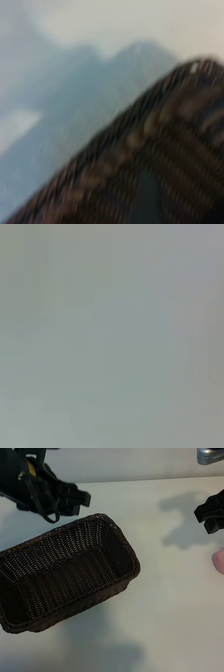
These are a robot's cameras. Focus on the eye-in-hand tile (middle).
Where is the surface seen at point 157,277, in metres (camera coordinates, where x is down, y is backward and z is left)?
(-0.023, -0.231, -0.017)

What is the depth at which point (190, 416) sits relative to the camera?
233 millimetres

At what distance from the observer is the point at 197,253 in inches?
9.14

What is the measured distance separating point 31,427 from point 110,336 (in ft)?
0.155

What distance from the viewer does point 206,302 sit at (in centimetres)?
23.3

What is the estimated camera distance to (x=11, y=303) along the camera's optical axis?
0.225m

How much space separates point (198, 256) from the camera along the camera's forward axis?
9.14 inches

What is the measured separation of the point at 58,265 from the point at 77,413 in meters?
0.058

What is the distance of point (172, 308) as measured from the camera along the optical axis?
0.231 metres

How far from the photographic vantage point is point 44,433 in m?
0.228

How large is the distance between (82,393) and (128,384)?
0.018m

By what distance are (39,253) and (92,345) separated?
41 millimetres

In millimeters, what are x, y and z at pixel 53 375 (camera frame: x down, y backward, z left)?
(15, -227, 23)

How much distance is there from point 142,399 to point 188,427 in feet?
0.067

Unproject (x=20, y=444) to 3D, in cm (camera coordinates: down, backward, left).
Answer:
(4.3, -22.7, 3.6)

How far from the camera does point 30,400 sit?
0.744 ft

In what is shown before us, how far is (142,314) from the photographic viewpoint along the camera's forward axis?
0.756 feet

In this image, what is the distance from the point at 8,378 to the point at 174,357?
0.212 ft
